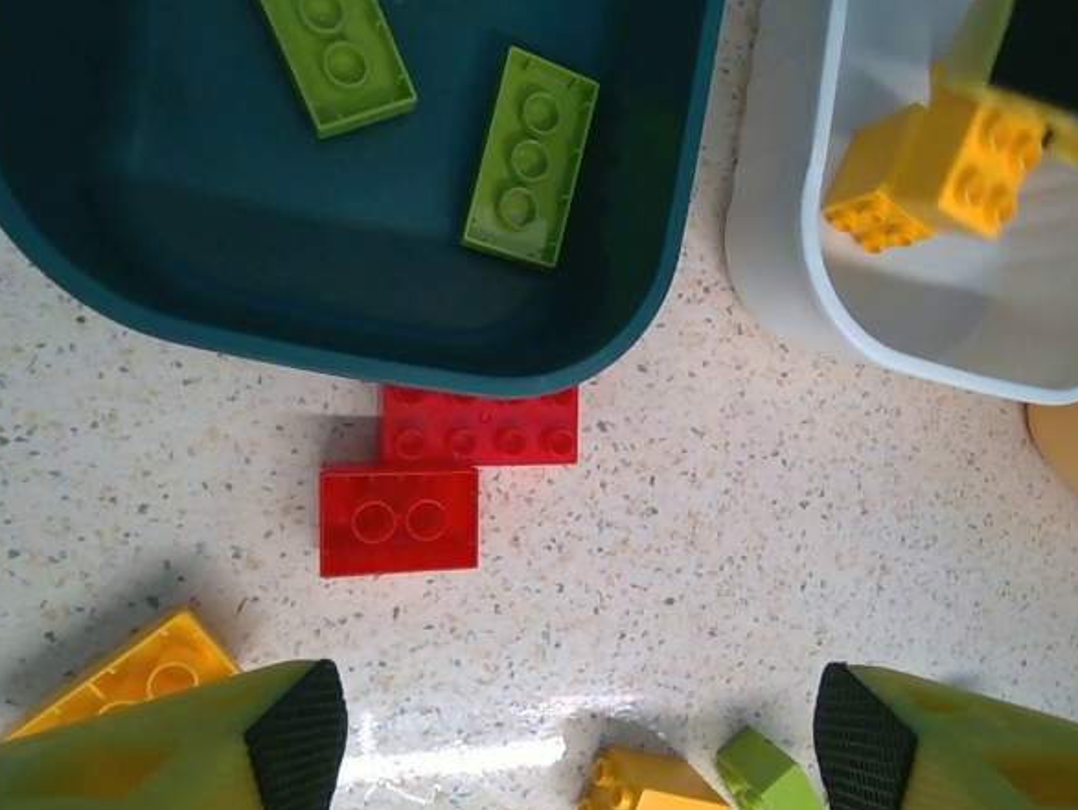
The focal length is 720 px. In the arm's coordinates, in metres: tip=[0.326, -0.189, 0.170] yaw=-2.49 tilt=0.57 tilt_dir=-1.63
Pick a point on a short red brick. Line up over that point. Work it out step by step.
Short red brick: at (400, 521)
Spot straight below the gripper: (411, 527)
Gap right in the image: about -0.004 m
Gap up in the image: about 0.002 m
Image right, in the arm's axes = (cos(yaw), sin(yaw)) = (cos(-2.49), sin(-2.49)) = (-0.795, -0.606)
Image up, in the arm's axes = (-sin(yaw), cos(yaw)) = (0.606, -0.795)
Move = gap right * image right + gap up * image up = -0.004 * (-0.795, -0.606) + 0.002 * (0.606, -0.795) = (0.004, 0.001) m
New position = tip + move = (0.326, -0.189) + (0.004, 0.001) = (0.330, -0.188) m
Distance to move = sqrt(0.004^2 + 0.001^2) = 0.004 m
Lined up to begin with (within 0.02 m)? 0.004 < 0.02, so yes
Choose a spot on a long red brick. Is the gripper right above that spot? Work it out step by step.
Long red brick: at (481, 426)
Spot straight below the gripper: (411, 527)
Gap right in the image: about 0.022 m
Gap up in the image: about 0.031 m
Image right, in the arm's axes = (cos(yaw), sin(yaw)) = (cos(-2.49), sin(-2.49)) = (-0.795, -0.606)
Image up, in the arm's axes = (-sin(yaw), cos(yaw)) = (0.606, -0.795)
Move = gap right * image right + gap up * image up = 0.022 * (-0.795, -0.606) + 0.031 * (0.606, -0.795) = (0.001, -0.038) m
New position = tip + move = (0.326, -0.189) + (0.001, -0.038) = (0.327, -0.227) m
Distance to move = sqrt(0.001^2 + (-0.038)^2) = 0.038 m
Lined up (within 0.02 m)? 0.038 >= 0.02, so no
